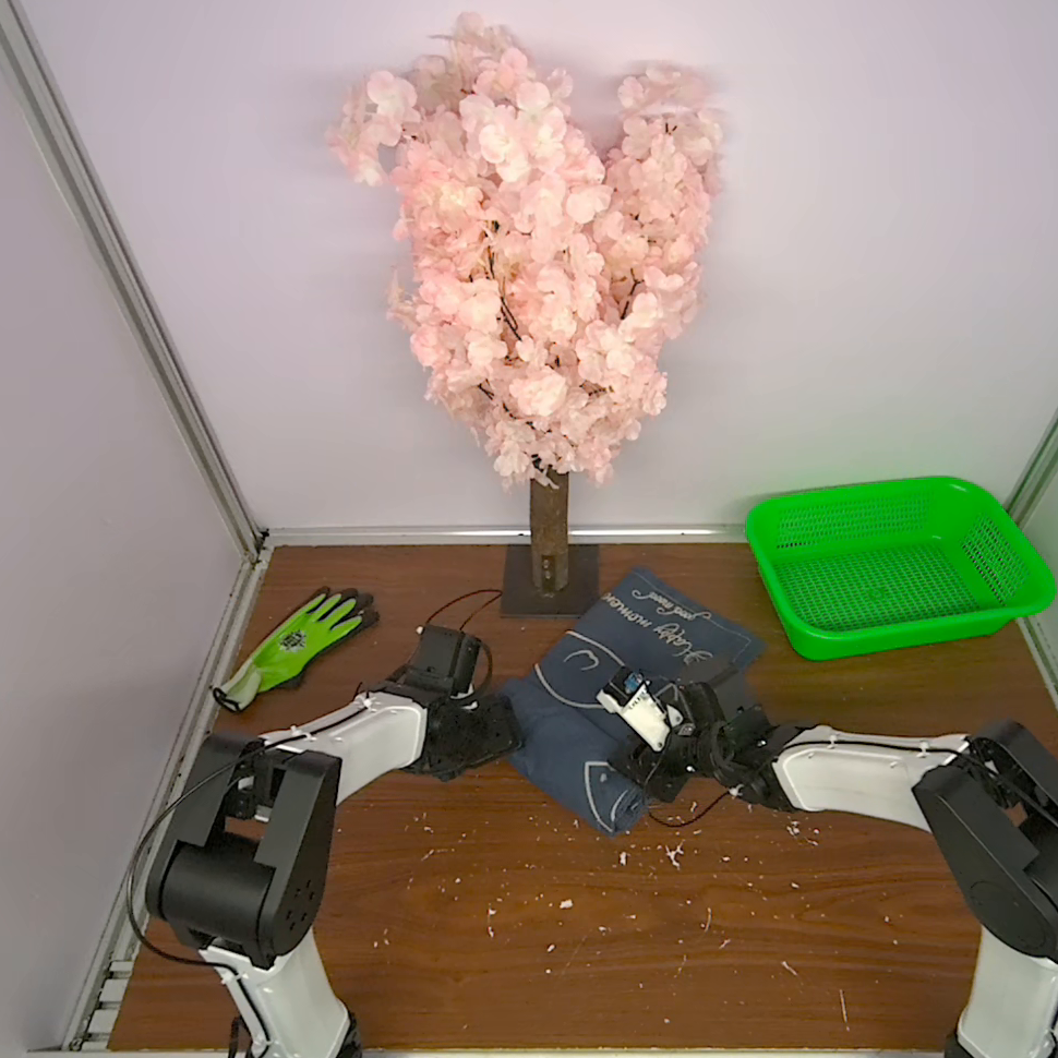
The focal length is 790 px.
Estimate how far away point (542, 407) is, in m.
0.747
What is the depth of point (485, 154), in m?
0.604
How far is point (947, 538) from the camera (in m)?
1.194
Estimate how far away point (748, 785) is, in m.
0.719
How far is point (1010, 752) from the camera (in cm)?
52.9
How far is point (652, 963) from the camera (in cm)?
83.5
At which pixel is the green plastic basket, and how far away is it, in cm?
(902, 564), 118.6 cm
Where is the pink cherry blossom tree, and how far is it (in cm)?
(539, 253), 68.0 cm
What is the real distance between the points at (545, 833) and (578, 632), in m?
0.294
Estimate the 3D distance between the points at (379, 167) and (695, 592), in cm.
68.5
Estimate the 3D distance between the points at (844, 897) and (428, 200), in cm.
82.5
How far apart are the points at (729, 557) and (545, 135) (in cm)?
72.2
